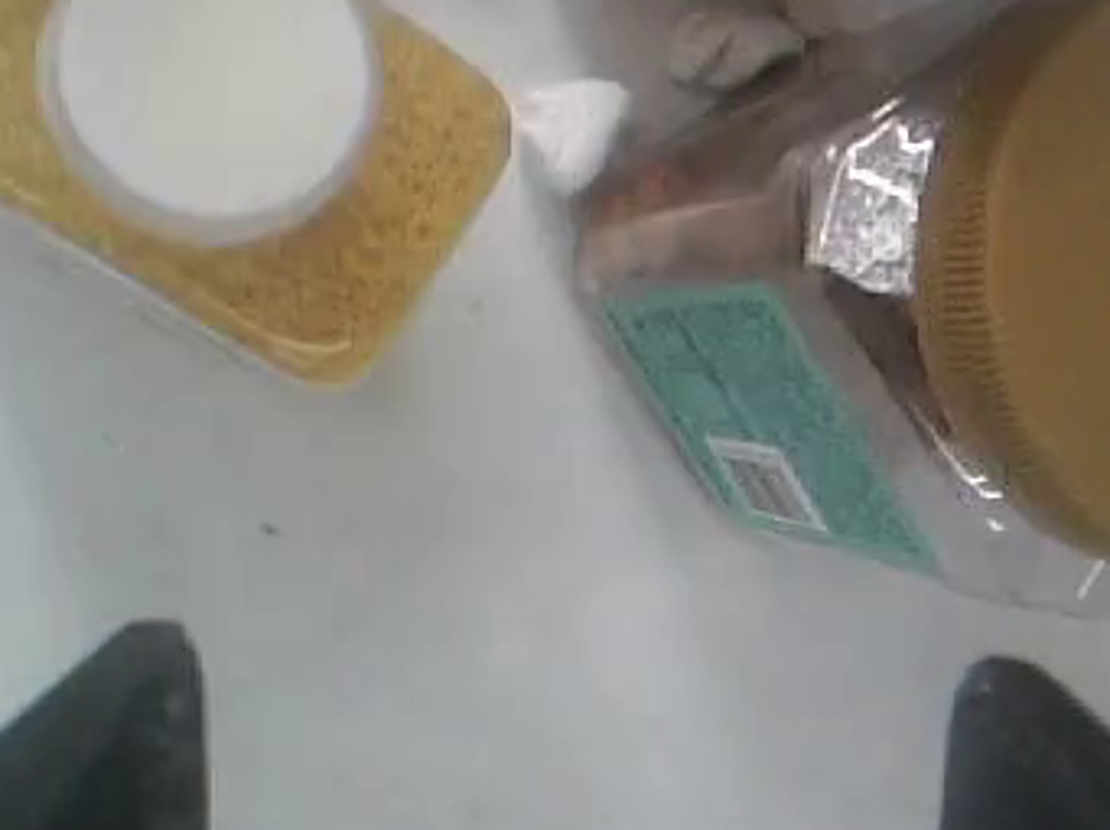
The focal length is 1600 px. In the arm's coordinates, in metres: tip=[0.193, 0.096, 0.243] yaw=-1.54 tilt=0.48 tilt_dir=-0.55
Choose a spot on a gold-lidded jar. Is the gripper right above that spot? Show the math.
Gold-lidded jar: pixel (1082, 258)
Spot straight below the gripper: (257, 516)
Gap right in the image ≈ 0.096 m
Gap up in the image ≈ 0.048 m
Image right, in the arm's axes = (cos(yaw), sin(yaw)) = (cos(-1.54), sin(-1.54)) = (0.031, -1.000)
Image up, in the arm's axes = (-sin(yaw), cos(yaw)) = (1.000, 0.031)
Move = gap right × image right + gap up × image up = 0.096 × (0.031, -1.000) + 0.048 × (1.000, 0.031) = (0.051, -0.095) m
Target = tip + move = (0.193, 0.096) + (0.051, -0.095) = (0.244, 0.001) m
Length of the move = √(0.051² + (-0.095)²) = 0.108 m
Lined up (within 0.02 m)? 0.108 ≥ 0.02, so no
